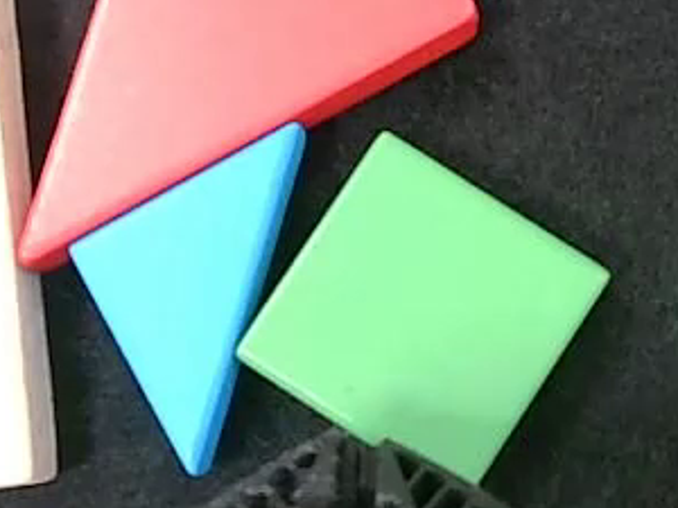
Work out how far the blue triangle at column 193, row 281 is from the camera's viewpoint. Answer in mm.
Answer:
132 millimeters
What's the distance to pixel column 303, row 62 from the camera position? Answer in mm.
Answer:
135 millimeters
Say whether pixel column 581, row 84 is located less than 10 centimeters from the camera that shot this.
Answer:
No
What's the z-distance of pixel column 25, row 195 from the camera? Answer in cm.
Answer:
14.1 centimeters
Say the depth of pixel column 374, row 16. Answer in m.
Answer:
0.135 meters
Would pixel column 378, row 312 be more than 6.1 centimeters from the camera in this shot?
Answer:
Yes
